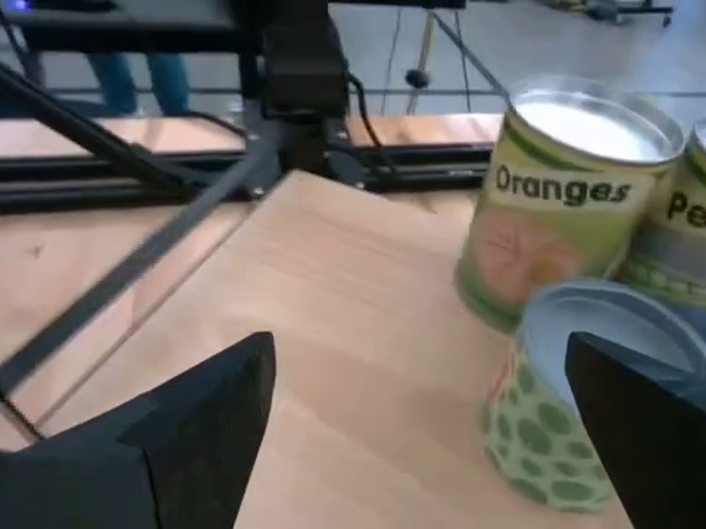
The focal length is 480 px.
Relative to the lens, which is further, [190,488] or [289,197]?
[289,197]

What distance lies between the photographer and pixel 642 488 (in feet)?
0.257

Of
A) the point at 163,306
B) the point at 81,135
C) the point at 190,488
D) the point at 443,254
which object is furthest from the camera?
the point at 81,135

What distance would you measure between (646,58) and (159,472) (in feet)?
13.937

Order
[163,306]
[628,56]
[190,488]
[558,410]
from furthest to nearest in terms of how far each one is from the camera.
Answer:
[628,56], [163,306], [558,410], [190,488]

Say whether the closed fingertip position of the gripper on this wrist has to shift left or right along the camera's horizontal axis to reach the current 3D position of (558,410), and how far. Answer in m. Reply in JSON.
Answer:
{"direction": "right", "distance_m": 0.043}

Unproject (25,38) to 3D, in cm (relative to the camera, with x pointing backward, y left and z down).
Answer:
(-68.2, 44.8, -31.1)

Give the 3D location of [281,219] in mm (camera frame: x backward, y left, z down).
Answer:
(-270, 39, -25)

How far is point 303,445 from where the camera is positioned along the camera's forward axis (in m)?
0.178

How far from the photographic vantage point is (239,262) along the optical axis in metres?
0.244

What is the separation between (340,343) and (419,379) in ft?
0.126

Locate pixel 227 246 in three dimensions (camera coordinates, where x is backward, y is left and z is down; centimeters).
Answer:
(-25.1, 6.4, -0.9)

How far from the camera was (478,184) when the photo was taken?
555mm

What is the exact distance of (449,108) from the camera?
2594mm

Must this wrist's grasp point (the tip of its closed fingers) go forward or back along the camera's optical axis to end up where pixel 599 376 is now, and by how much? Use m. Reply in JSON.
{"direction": "back", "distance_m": 0.018}

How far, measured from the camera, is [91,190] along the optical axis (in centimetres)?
48.6

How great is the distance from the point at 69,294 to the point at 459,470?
366 mm

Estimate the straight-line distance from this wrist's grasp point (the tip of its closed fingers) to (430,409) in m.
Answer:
0.093

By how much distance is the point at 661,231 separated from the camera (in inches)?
7.25

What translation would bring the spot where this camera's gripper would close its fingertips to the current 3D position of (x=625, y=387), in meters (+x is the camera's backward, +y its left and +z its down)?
(0.026, -0.031, 0.003)

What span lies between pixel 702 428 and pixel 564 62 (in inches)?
145.55

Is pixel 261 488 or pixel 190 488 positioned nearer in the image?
pixel 190 488

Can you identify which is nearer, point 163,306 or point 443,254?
point 163,306

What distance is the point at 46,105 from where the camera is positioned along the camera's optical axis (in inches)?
16.21

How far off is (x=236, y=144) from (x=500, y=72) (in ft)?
9.181

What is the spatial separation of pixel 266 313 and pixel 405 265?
0.076 metres

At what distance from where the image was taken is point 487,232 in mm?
202
